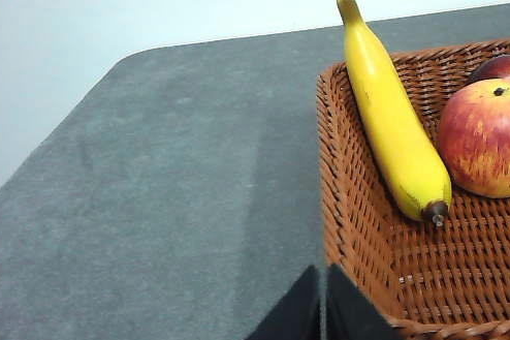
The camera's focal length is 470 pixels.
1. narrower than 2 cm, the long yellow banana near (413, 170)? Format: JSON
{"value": false}
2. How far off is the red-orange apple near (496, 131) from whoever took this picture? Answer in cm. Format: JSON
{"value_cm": 27.7}
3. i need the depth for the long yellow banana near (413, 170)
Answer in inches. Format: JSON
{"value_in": 10.9}
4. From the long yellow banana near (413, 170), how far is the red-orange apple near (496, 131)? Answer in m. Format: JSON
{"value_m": 0.054}
